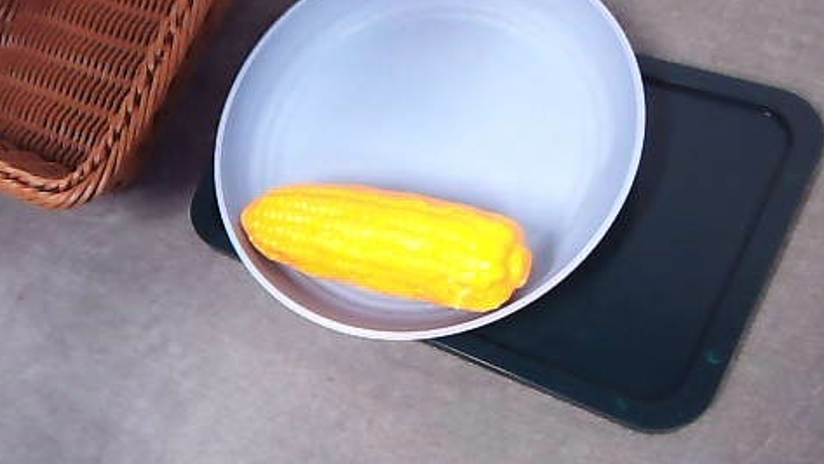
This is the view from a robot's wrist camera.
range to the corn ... 0.32 m
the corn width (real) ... 0.04 m
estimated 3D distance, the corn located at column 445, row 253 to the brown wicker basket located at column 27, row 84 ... 0.29 m
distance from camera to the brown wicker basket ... 0.47 m
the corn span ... 0.13 m
